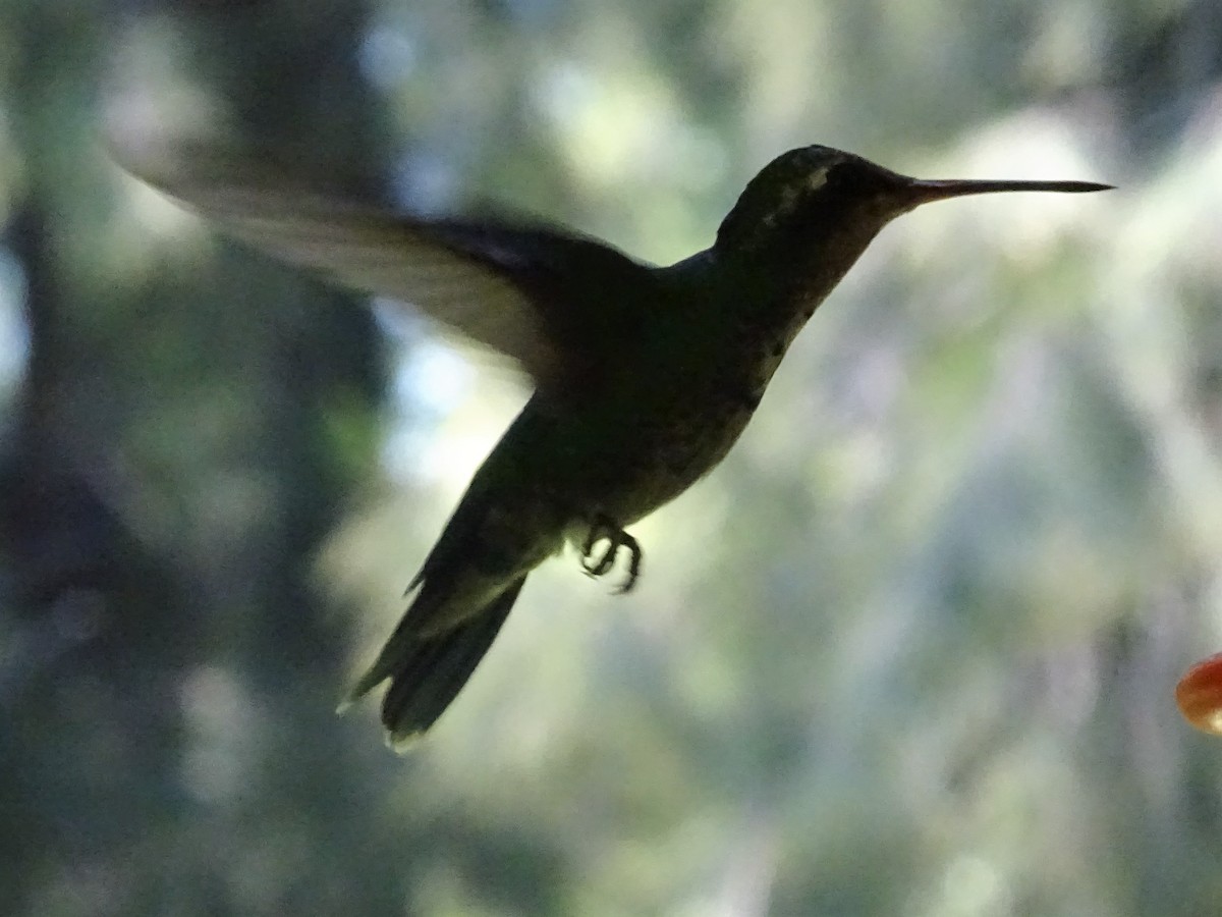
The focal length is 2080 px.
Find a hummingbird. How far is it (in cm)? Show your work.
Position in the image: (580, 366)
Endpoints: (353, 689), (1087, 182)
Apparent size = sqrt((1087 - 353)^2 + (689 - 182)^2) = 892 px
Physical size ≈ 9.2 cm
Distance from the camera = focal length * physical size / apparent size = 2080 * 9.2 / 892 = 21.5 cm
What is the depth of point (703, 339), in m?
0.214
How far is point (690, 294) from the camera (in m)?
0.218
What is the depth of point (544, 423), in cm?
22.7
